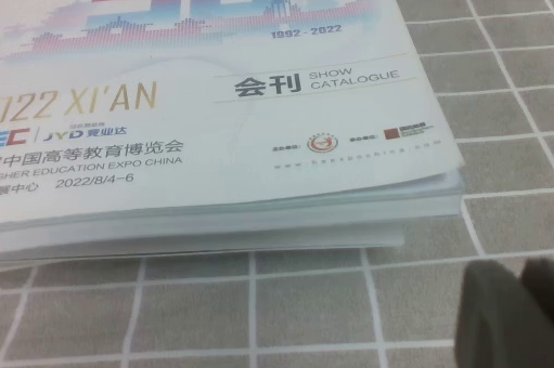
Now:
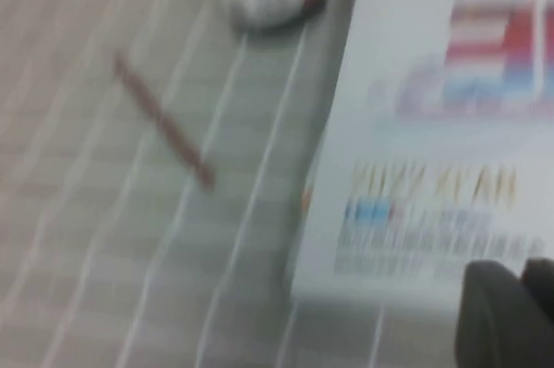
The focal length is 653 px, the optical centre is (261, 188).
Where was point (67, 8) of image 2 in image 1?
out of view
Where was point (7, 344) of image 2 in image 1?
out of view
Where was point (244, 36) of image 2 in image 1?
out of view
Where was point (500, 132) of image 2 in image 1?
[143, 54]
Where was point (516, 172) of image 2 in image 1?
[158, 85]
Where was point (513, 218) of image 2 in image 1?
[151, 124]
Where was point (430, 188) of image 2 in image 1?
[62, 111]
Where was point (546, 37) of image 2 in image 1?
out of view
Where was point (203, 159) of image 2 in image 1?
out of view
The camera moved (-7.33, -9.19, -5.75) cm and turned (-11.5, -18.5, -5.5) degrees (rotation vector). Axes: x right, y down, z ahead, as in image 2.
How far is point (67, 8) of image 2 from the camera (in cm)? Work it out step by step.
In image 1: out of view, so can't triangulate
Depth ≈ 61.6 cm
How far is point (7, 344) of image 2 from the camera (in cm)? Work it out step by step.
In image 1: out of view, so can't triangulate
Depth ≈ 41.1 cm
